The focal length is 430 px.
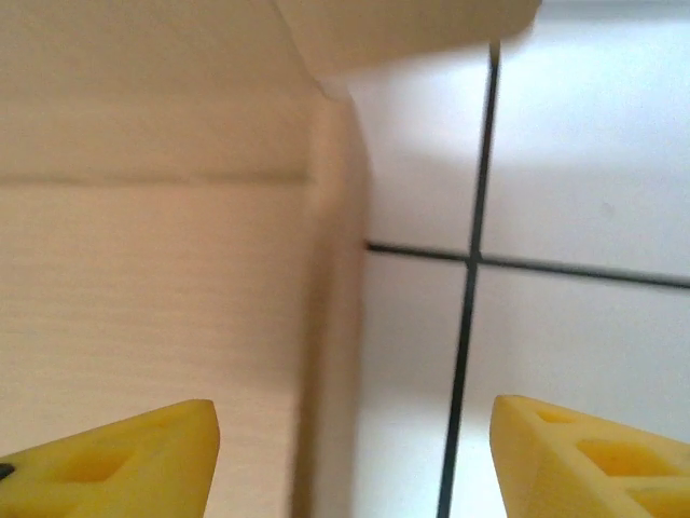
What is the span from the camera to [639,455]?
0.07 m

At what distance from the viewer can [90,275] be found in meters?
0.17

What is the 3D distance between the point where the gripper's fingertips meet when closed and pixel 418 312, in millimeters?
61

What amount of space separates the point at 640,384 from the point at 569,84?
0.10m

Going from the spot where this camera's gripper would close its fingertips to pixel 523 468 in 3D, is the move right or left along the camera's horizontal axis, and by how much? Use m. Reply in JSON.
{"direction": "right", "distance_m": 0.032}

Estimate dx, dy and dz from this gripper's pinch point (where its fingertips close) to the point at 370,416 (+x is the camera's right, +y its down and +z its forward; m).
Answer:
(0.007, 0.017, 0.050)

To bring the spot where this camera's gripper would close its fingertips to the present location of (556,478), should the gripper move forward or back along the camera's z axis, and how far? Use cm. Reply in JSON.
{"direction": "back", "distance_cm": 2.5}

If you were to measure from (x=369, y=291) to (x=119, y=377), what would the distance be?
0.10m

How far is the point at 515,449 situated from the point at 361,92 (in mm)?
136

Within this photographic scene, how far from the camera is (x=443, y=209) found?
0.499ft

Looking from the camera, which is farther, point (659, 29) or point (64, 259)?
point (64, 259)

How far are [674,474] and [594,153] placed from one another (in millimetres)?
115

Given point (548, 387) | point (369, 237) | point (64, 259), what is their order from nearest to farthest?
point (548, 387)
point (369, 237)
point (64, 259)

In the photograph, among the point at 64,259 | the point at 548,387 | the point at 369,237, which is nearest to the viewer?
the point at 548,387

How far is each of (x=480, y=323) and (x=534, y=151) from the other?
64 millimetres

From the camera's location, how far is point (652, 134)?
0.470ft

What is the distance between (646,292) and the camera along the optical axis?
0.13 m

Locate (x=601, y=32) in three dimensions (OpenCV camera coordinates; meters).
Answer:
(0.093, -0.084, 0.153)

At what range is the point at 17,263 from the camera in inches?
7.20

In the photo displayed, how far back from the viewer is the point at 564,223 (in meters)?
0.14

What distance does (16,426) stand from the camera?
0.17m

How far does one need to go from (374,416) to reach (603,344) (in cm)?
7.7

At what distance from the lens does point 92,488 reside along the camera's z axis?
0.06 m

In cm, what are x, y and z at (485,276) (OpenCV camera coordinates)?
(4.8, 0.5, 14.5)

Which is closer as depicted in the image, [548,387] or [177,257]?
[548,387]

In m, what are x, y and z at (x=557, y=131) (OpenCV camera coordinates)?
(0.076, -0.047, 0.150)
